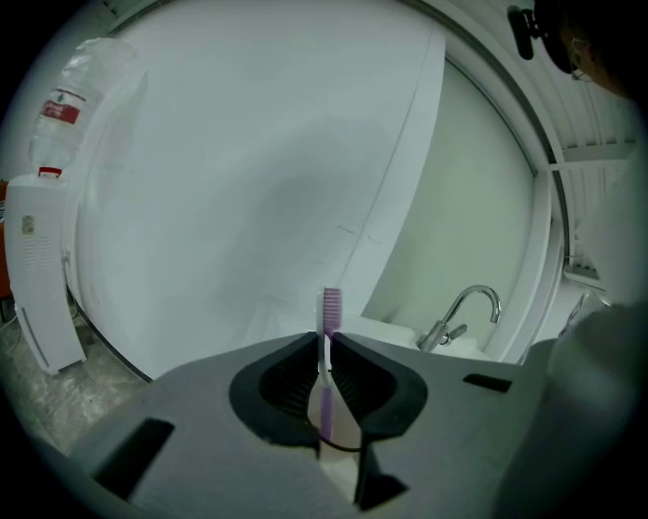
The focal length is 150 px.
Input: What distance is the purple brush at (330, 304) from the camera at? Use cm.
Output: Estimated at 10.4 cm.
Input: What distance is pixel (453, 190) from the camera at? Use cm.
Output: Estimated at 52.6 cm.
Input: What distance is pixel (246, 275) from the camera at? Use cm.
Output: Estimated at 32.8 cm.
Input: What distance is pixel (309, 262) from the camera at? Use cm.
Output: Estimated at 34.2 cm.
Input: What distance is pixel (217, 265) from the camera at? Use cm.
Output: Estimated at 31.4 cm.
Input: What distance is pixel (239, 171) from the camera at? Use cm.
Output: Estimated at 28.6 cm.
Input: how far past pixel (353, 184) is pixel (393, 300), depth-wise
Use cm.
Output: 24.2 cm.
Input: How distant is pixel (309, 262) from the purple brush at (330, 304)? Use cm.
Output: Around 24.2 cm, point to point.
